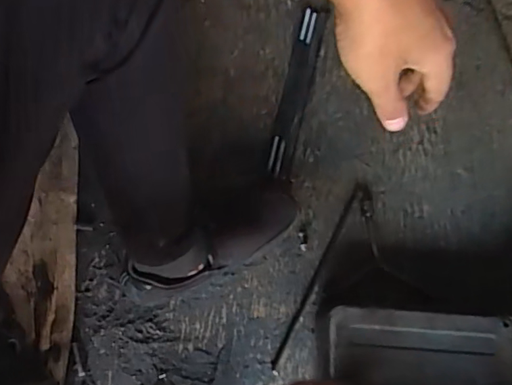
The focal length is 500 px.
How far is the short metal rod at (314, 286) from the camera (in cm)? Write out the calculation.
Edge pixels: (360, 184), (272, 371)
True size ≈ 29.9 cm
Size in pixels = √((360 − 272)² + (371 − 184)²) = 207 px
Depth = focal length × true size ÷ size in pixels = 500 × 29.9 ÷ 207 = 72.2 cm
